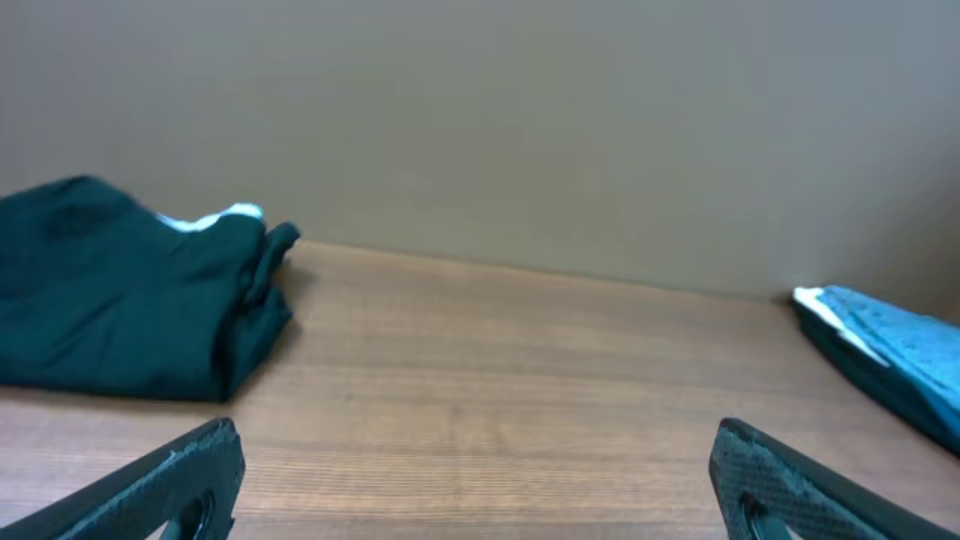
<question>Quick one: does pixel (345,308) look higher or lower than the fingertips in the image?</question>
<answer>Pixel (345,308) is higher in the image.</answer>
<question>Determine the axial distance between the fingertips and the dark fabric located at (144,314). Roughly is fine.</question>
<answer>Something like 0.22 m.</answer>
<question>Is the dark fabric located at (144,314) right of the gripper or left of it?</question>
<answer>That's left.</answer>
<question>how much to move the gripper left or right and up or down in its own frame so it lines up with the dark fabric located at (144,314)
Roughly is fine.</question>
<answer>The gripper should go 0.24 m to the left and 0.11 m down.</answer>
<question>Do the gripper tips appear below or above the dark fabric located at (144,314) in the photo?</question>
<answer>In the photo, the gripper tips are below the dark fabric located at (144,314).</answer>
